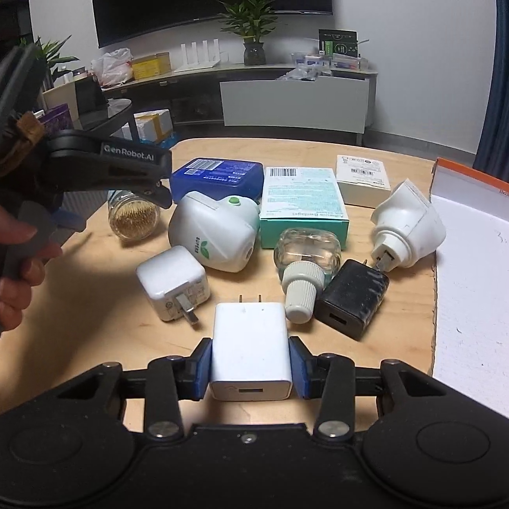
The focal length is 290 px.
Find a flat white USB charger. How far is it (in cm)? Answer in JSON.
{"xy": [249, 341], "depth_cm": 13.6}
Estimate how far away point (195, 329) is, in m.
0.191
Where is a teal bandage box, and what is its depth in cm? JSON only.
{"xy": [304, 208], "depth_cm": 23.0}
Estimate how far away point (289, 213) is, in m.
0.225
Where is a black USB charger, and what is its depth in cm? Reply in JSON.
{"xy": [354, 300], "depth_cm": 17.4}
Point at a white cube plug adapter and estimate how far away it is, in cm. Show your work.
Location: (173, 283)
Opposite edges: (148, 299), (204, 270)
Apparent size = √((204 − 148)² + (299 − 270)²) = 63 px
Actual size ≈ 4.1 cm
Distance = focal length × actual size / apparent size = 290 × 4.1 / 63 = 18.9 cm
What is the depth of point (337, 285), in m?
0.182
